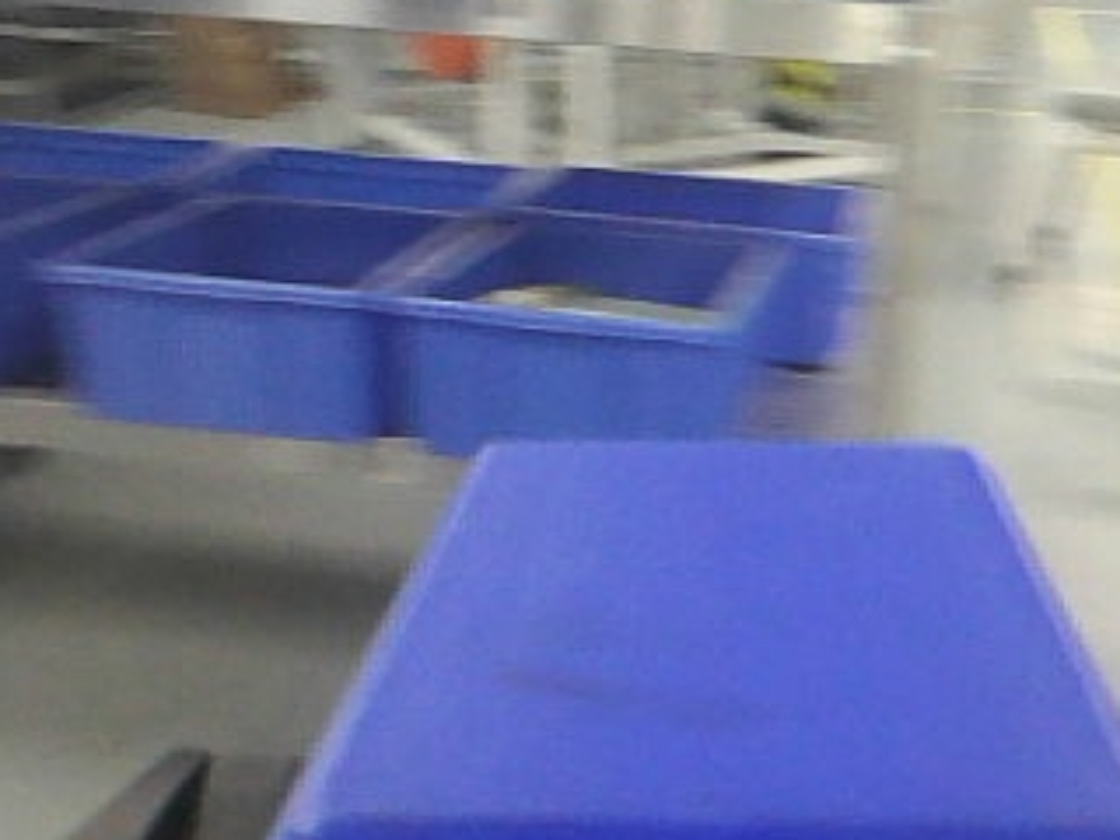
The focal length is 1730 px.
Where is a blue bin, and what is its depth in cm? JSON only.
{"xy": [229, 313], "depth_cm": 188.8}
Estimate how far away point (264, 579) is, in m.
2.43
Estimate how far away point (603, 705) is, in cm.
9.1
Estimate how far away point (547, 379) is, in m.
1.71
